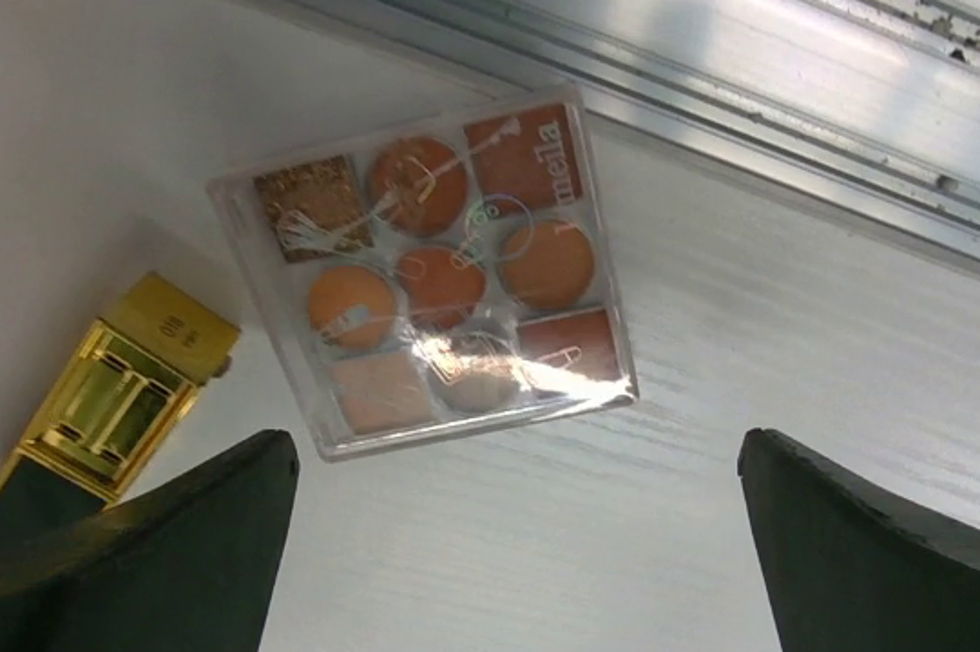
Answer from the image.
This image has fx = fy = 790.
**Question:** How much does the wrist need to advance for the fingertips to be even with the palette? Answer in a sentence.
**Answer:** In the gripper's forward direction, the gap from the tips to the palette measures 1.4 in.

**Question:** side-to-side offset of the palette from fingertips
Answer in a sentence.
**Answer:** Laterally, the palette lies away from the gripper tips by 0.8 in left.

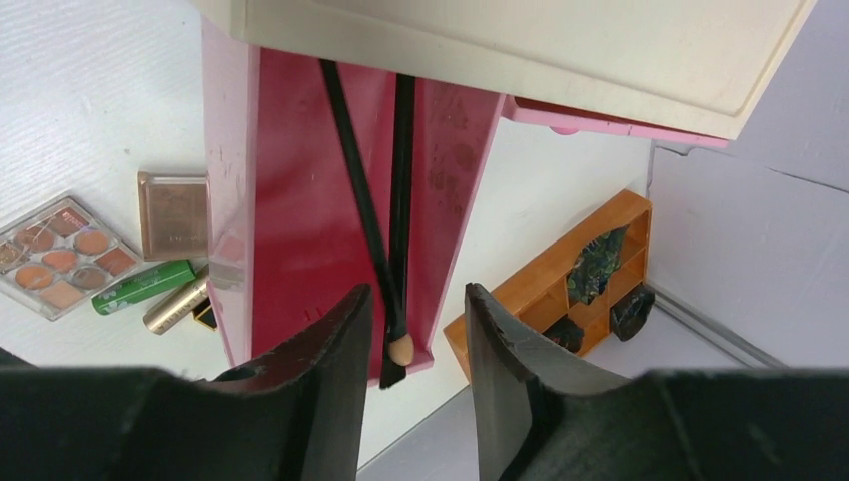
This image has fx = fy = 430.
**Question:** How much does the wrist need to advance for the fingertips to be even with the pan palette? Answer in a sentence.
**Answer:** In the gripper's forward direction, the gap from the tips to the pan palette measures 3.8 in.

**Question:** side-to-side offset of the pan palette from fingertips
Answer in a sentence.
**Answer:** Laterally, the pan palette lies away from the gripper tips by 9.5 in left.

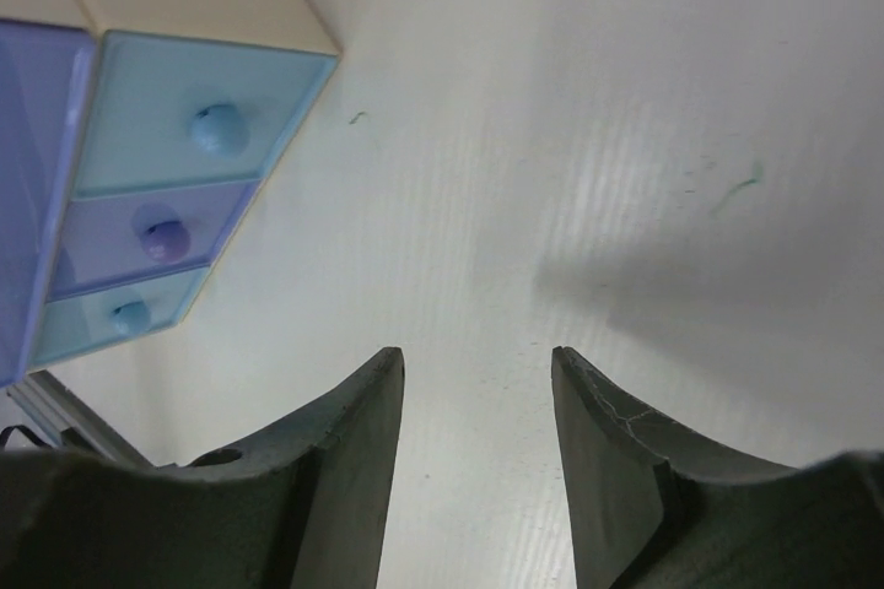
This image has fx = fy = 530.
**Question:** How much does the wrist need to advance for the fingertips to be even with the light-blue drawer at (95, 319)? Answer in a sentence.
**Answer:** In the gripper's forward direction, the gap from the tips to the light-blue drawer at (95, 319) measures 2.9 in.

**Question:** side-to-side offset of the blue drawer at (26, 60) from fingertips
Answer in a sentence.
**Answer:** Laterally, the blue drawer at (26, 60) lies away from the gripper tips by 4.2 in left.

